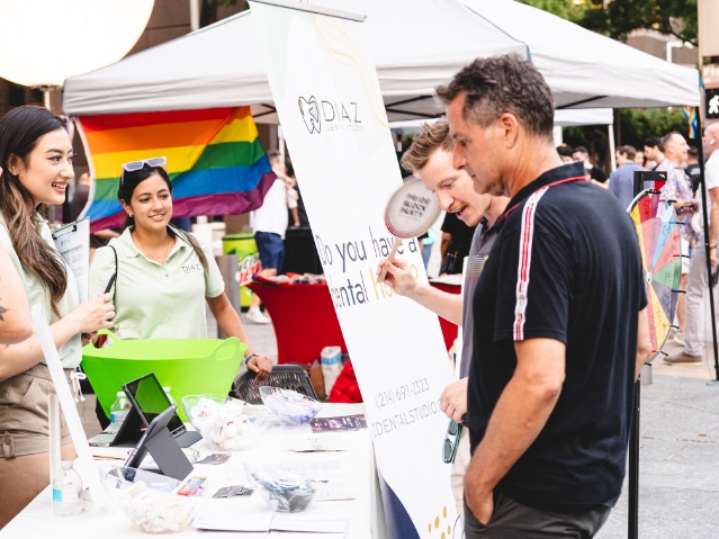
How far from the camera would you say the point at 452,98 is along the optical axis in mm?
2375

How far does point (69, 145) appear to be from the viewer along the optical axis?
11.2 ft

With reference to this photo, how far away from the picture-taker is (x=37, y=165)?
10.8 feet

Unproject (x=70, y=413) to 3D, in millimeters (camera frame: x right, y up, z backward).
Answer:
(-721, -359, -2583)

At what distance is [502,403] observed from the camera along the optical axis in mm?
2191

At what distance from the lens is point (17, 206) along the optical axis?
325 cm

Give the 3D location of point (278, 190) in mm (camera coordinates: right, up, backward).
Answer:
(-958, 931, -12331)

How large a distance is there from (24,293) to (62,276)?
0.55m

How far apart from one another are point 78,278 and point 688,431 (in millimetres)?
4923

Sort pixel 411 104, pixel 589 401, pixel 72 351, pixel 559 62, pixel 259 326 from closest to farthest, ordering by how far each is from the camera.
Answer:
pixel 589 401 < pixel 72 351 < pixel 559 62 < pixel 411 104 < pixel 259 326

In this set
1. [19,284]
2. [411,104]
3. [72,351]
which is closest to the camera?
[19,284]

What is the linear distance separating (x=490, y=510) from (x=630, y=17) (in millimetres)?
26451

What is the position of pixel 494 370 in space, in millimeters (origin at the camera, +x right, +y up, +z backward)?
(292, -219, -2273)

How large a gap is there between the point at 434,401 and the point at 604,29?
2560 centimetres

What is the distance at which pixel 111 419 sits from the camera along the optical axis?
3619 mm

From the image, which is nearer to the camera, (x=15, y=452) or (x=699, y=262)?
(x=15, y=452)

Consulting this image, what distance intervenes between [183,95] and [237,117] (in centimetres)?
84

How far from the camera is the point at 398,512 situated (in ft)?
11.2

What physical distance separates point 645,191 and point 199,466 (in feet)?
6.09

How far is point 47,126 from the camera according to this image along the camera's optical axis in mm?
3333

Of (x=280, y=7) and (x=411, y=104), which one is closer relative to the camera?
(x=280, y=7)

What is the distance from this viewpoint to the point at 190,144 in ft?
21.8

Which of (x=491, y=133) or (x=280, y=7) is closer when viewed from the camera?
(x=491, y=133)
